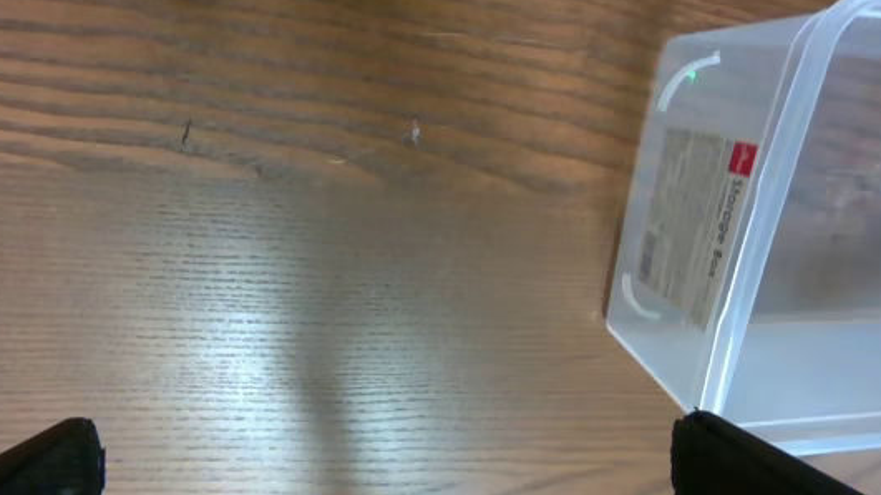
Query: How far do the fingertips need to slide left or right to match up with the container at [772, 306]?
1. 23.6 centimetres left
2. 23.6 centimetres right
Result: 2
Query: what is distance of the container at [772, 306] to the camera
1. 16.8 centimetres
2. 34.4 centimetres
Result: 2
